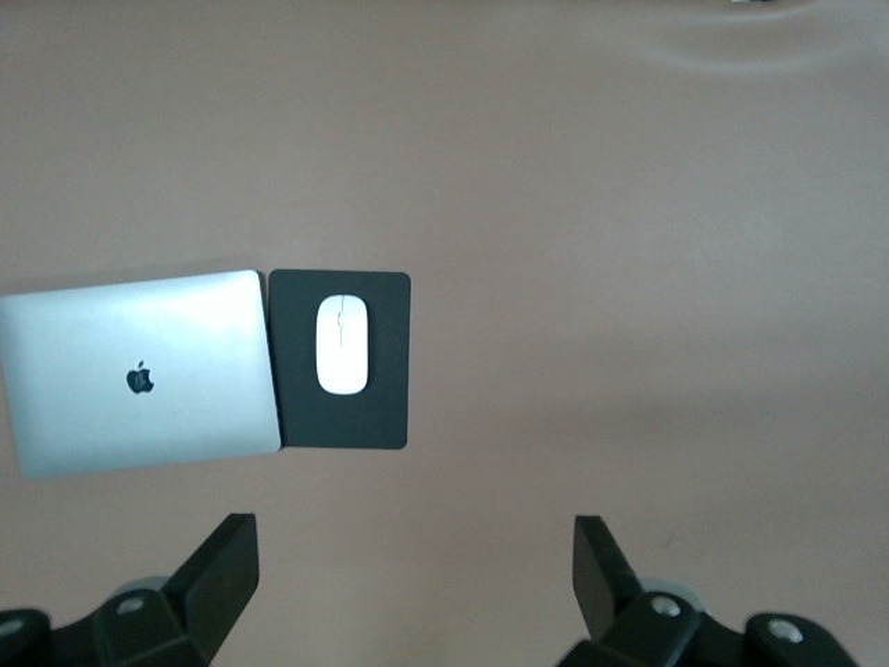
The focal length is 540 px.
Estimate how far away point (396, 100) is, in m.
0.61
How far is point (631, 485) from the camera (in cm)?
65.2
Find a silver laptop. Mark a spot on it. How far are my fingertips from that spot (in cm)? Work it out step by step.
Where the fingertips would meet: at (415, 543), depth ≈ 16.4 cm
Silver laptop: at (136, 374), depth ≈ 61.0 cm
Ahead = object depth - fingertip depth = 61.0 - 16.4 = 44.6 cm
Right of the fingertips ≈ -34.6 cm
Down from the fingertips ≈ -2.2 cm
Distance = sqrt(ahead^2 + right^2 + down^2) = sqrt(44.6^2 + (-34.6)^2 + (-2.2)^2) = 56.5 cm
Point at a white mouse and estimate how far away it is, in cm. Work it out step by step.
Location: (341, 334)
Edge pixels: (341, 295), (341, 393)
Apparent size = 393 - 295 = 98 px
Physical size ≈ 11.4 cm
Depth = focal length * physical size / apparent size = 540 * 11.4 / 98 = 62.8 cm
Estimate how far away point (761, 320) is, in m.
0.64
